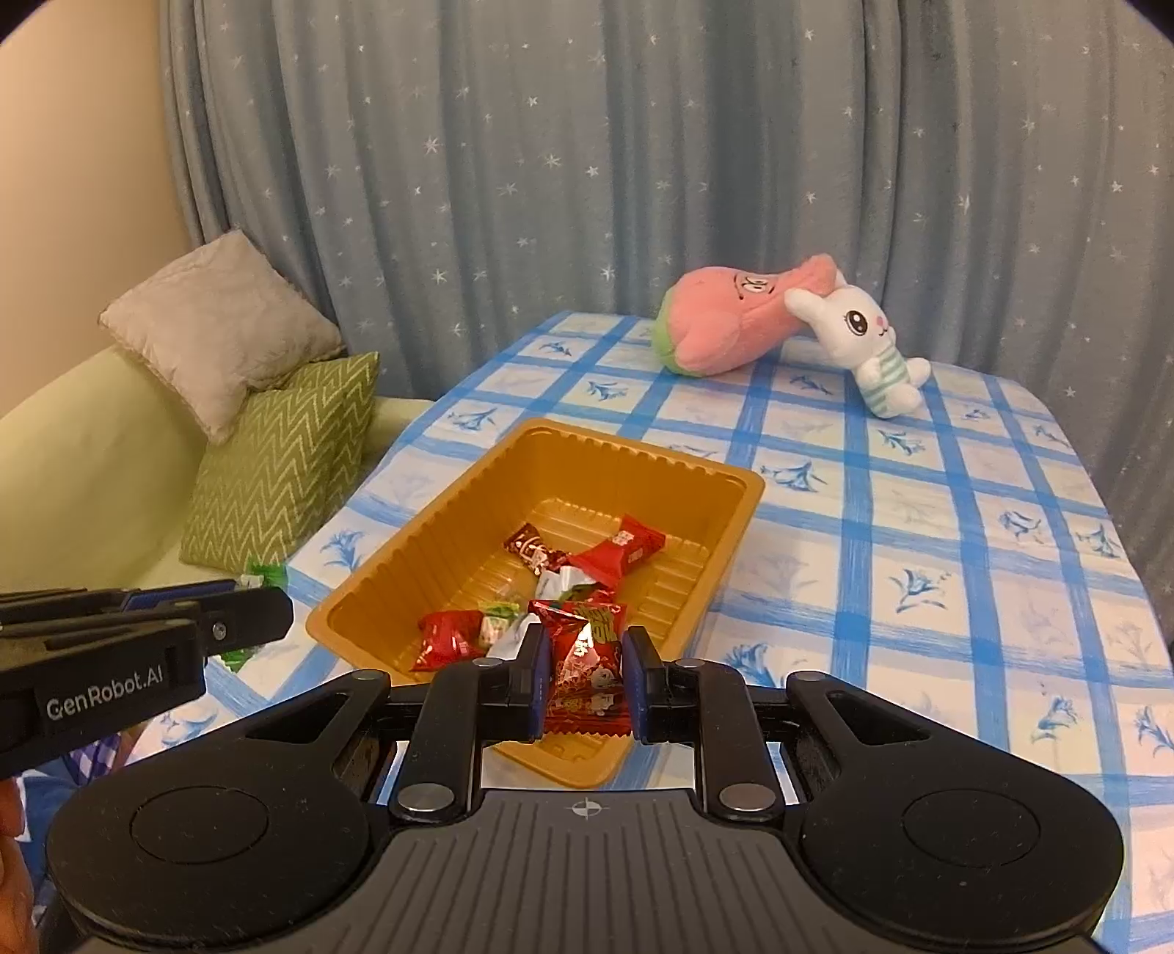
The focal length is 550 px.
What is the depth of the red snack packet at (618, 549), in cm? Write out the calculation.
Physical size ≈ 5.6 cm
Edges: (590, 575), (645, 526)
Apparent size = sqrt((645 - 590)^2 + (575 - 526)^2) = 74 px
Distance from the camera = focal length * physical size / apparent size = 550 * 5.6 / 74 = 41.6 cm
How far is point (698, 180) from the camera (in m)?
0.736
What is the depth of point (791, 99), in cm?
56.3
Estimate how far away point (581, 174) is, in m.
0.771
